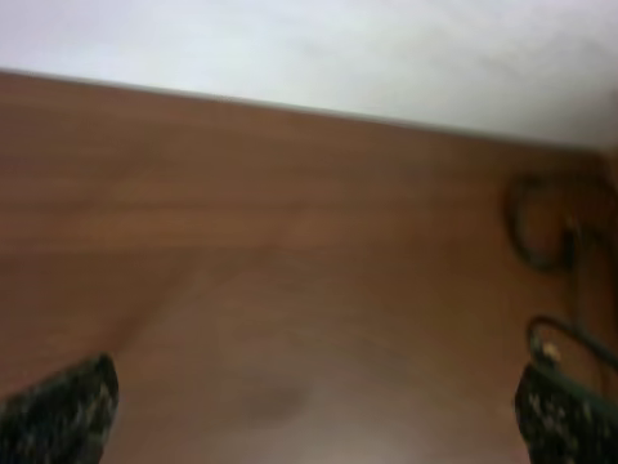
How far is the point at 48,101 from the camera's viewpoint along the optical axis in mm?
354

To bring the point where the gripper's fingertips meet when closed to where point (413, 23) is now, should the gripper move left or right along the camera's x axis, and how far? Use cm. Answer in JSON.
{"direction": "right", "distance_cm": 8.4}

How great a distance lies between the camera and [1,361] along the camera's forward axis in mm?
302

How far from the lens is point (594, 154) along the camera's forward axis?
0.72 meters

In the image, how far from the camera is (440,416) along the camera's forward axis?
1.475 ft

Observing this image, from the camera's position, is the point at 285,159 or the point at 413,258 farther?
the point at 413,258

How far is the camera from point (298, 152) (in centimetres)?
44.9

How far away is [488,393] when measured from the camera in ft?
1.59

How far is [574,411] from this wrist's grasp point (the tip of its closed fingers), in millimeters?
51

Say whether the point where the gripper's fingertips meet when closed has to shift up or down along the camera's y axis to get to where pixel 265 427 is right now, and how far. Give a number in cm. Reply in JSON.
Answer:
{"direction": "down", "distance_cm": 13.8}

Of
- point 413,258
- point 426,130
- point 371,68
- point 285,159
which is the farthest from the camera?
point 426,130

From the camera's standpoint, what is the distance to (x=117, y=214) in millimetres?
358

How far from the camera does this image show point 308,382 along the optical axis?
0.40 metres

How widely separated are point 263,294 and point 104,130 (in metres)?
0.20

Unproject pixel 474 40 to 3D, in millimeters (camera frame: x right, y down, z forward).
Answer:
(150, -173, 371)

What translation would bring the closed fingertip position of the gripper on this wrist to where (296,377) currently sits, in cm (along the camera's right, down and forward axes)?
(-1.4, 10.1, 29.6)

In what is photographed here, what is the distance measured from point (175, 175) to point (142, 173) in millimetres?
28

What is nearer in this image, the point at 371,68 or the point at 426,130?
the point at 371,68

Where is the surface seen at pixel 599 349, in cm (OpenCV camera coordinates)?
(43.2, 17.5, 59.9)

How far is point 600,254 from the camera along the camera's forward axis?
65.7 cm

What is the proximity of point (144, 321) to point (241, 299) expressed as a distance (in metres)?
0.08

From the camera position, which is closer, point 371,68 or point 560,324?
point 371,68

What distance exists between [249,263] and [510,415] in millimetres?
369

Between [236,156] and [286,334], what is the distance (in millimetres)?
180

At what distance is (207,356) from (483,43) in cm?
37.4

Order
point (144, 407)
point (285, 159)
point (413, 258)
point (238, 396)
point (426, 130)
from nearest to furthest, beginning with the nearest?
point (144, 407) → point (238, 396) → point (285, 159) → point (413, 258) → point (426, 130)

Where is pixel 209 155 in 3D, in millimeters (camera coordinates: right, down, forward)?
(-95, -73, 404)
